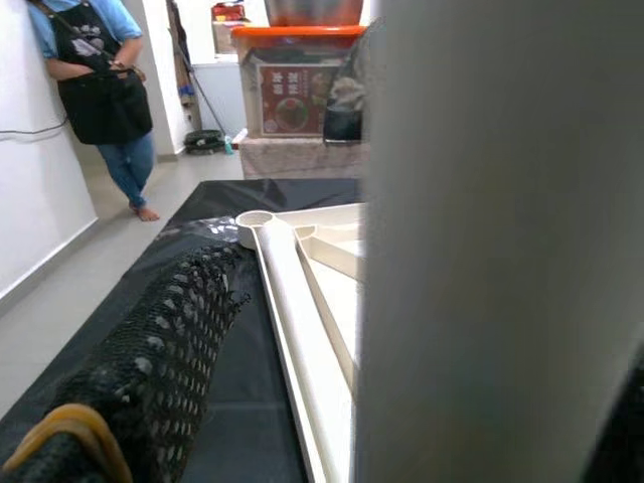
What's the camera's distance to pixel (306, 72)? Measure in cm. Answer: 104.8
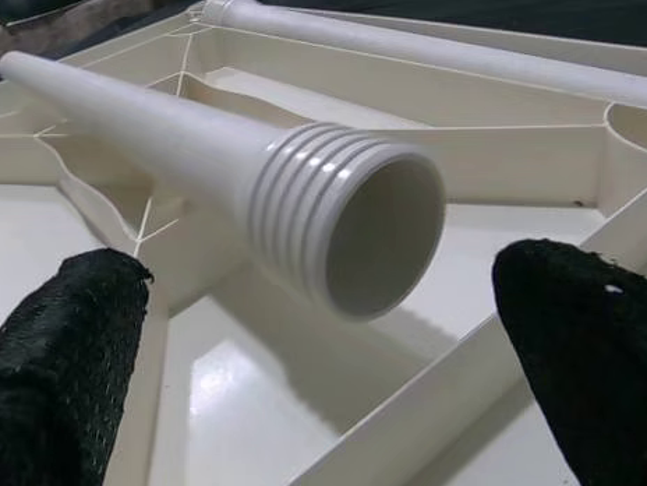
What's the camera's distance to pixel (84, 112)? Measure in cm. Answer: 23.1
